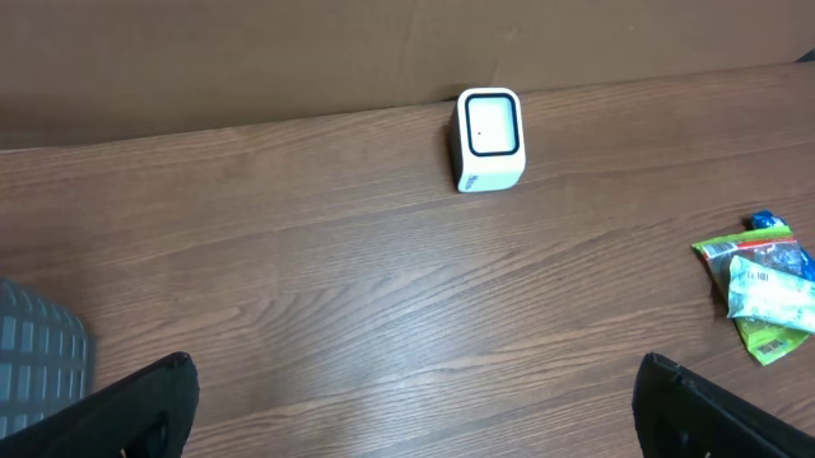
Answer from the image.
How far do I need to slide sideways to line up with the grey bin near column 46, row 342?
A: 320 mm right
B: 320 mm left
B

What advance is still needed to bring the fingertips level with the grey bin?
A: 105 mm
B: 207 mm
B

